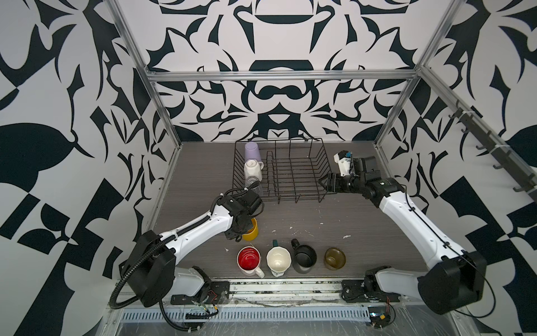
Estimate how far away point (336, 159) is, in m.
0.758
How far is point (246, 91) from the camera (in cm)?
104.0
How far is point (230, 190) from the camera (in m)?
0.768
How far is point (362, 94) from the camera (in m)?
1.047
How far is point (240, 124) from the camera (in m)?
1.186
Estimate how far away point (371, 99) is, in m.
1.068
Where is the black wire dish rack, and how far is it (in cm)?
(293, 170), 108.0 cm
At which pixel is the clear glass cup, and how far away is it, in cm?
(249, 180), 93.9 cm
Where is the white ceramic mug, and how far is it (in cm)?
(251, 167), 95.1 cm
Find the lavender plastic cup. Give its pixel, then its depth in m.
(252, 149), 0.995 m
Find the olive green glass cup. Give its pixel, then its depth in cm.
(334, 257), 82.2 cm
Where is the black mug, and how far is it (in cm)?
(305, 256), 83.0 cm
